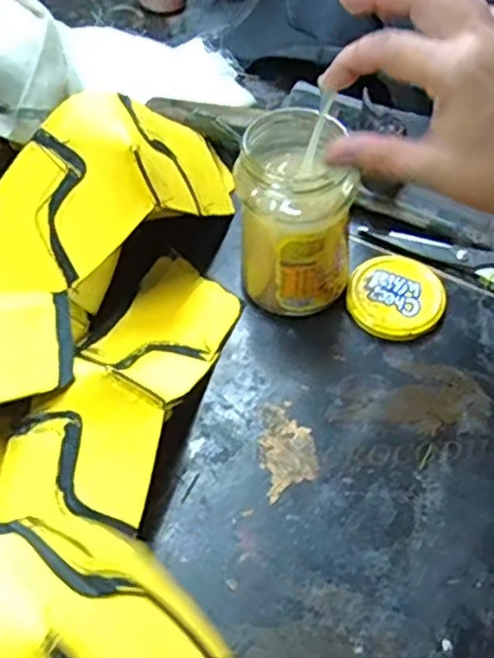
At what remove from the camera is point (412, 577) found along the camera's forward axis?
0.387 m

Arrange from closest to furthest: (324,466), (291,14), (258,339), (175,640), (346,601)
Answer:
(175,640) → (346,601) → (324,466) → (258,339) → (291,14)

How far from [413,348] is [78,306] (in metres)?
0.239

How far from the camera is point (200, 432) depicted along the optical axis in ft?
1.468

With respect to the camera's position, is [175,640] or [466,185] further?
[466,185]

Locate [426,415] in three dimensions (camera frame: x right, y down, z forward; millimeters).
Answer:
(120, 58, 445)

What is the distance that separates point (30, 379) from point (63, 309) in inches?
2.35

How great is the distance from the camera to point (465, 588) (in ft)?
1.249

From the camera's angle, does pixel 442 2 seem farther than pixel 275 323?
No

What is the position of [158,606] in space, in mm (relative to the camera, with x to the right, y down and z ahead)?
(-33, 105, 262)

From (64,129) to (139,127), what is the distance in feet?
0.152

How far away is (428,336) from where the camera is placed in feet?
1.570

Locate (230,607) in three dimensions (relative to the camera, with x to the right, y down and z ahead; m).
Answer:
(-0.008, 0.156, 0.385)

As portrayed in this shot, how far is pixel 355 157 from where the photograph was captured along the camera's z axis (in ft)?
1.181

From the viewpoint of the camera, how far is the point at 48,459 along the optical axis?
1.310ft

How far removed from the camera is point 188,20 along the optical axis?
0.675 m

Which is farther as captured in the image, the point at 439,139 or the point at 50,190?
the point at 50,190

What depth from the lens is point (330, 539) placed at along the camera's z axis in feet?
1.327

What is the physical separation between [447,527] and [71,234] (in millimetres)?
297

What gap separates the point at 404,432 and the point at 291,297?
11.9 cm

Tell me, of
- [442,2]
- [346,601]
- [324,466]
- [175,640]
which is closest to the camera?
[175,640]

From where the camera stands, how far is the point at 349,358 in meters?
0.474

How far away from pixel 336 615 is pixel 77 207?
0.952 feet
